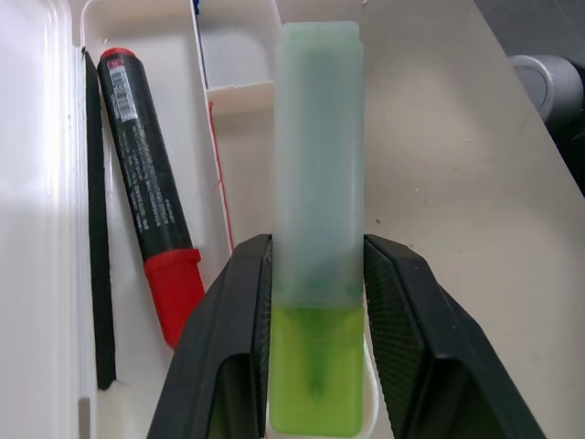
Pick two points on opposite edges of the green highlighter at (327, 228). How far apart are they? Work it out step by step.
Actual span ≈ 2.4 cm
Edges: (275, 227), (362, 229)
Span in pixels = √((362 - 275)² + (229 - 227)²) = 87 px
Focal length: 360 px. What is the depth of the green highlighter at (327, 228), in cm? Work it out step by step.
Distance = focal length × actual span / span in pixels = 360 × 2.4 / 87 = 9.9 cm
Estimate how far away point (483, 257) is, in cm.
14.1
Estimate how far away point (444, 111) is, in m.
0.163
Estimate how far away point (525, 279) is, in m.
0.139
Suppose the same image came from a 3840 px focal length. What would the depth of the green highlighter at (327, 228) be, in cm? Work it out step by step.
Distance = focal length × actual span / span in pixels = 3840 × 2.4 / 87 = 105.9 cm
